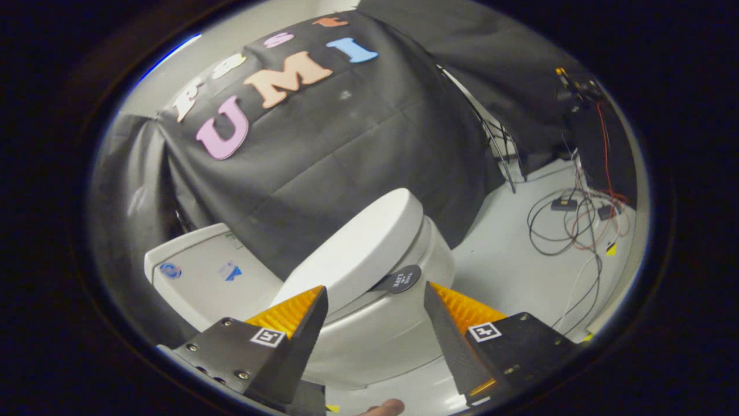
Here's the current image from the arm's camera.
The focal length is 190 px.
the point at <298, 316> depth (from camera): 9.1 cm.
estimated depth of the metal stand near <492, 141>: 91.6 cm.
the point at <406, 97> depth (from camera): 68.0 cm.
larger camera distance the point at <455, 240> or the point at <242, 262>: The point at <455, 240>.
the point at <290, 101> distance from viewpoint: 66.0 cm.
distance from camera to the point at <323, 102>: 68.2 cm.
